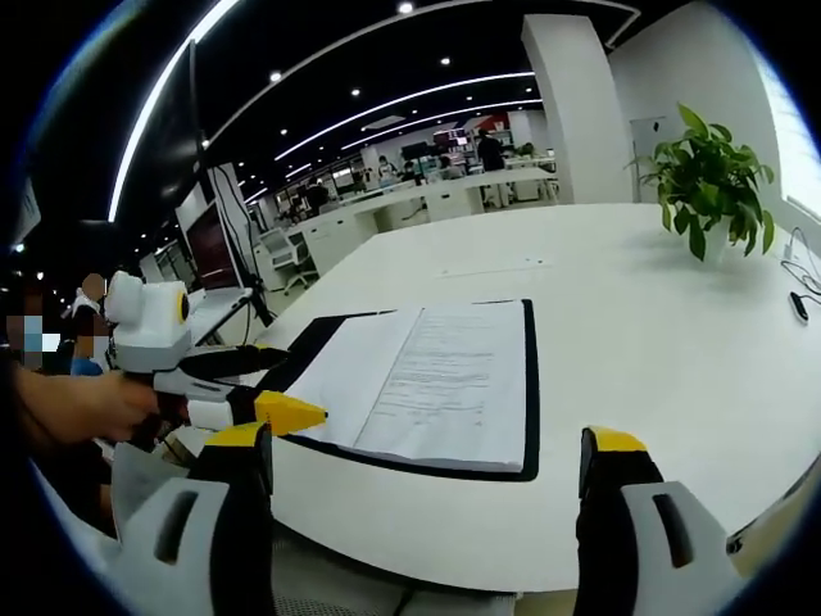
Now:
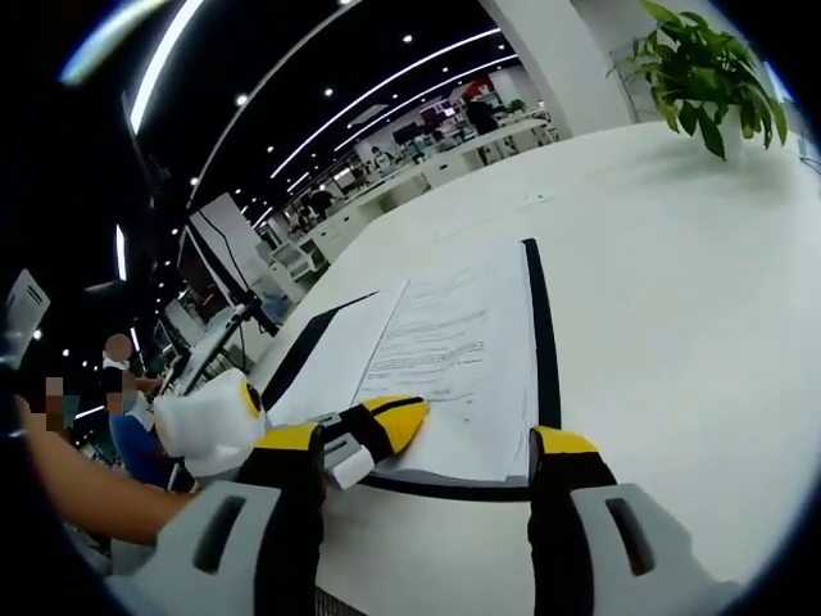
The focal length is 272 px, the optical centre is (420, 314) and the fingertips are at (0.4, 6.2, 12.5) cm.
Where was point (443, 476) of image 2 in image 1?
[460, 459]
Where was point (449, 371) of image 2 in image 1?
[462, 390]
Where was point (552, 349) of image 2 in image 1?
[537, 388]
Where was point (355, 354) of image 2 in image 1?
[375, 362]
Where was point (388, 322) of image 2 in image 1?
[405, 342]
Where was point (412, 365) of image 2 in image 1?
[429, 380]
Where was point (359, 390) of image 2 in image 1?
[382, 393]
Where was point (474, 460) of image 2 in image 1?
[485, 450]
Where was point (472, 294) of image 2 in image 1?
[480, 337]
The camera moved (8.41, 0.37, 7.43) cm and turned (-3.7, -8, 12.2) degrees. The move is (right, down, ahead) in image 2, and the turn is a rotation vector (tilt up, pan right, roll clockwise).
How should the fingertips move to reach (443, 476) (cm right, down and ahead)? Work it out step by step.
In image 1: (460, 459)
Lens distortion: too large to triangulate
Depth ~ 15.7 cm
Right of the camera ~ 1.5 cm
Down from the camera ~ 10.8 cm
From the fingertips = (right, down, depth) - fingertips = (1.5, 10.8, 15.7) - (0.4, 6.2, 12.5) = (1.1, 4.6, 3.2) cm
Between the fingers? no
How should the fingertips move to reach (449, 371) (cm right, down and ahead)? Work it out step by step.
In image 1: (462, 390)
Lens distortion: small
Corrected for the turn = (462, 390) rotated by (3.7, 8, -12.2) degrees = (515, 359)
Shift in x = 515 - 449 = 66 px
Pixels from centre = 515 - 420 = 95 px
Depth = (focal length * move right - pixels from centre * move ahead) / shift = (272 * 8.41 - 95 * 7.43) / 66 = (2287.52 - 705.85) / 66 = 1581.67 / 66 = 24.0 cm
Right of the camera = (x - centre x) * depth / focal length = (449 - 420) * 24.0 / 272 = 2.6 cm
Down from the camera = (y - centre y) * depth / focal length = (371 - 314) * 24.0 / 272 = 5.0 cm
From the fingertips = (right, down, depth) - fingertips = (2.6, 5.0, 24.0) - (0.4, 6.2, 12.5) = (2.2, -1.2, 11.5) cm
Between the fingers? no
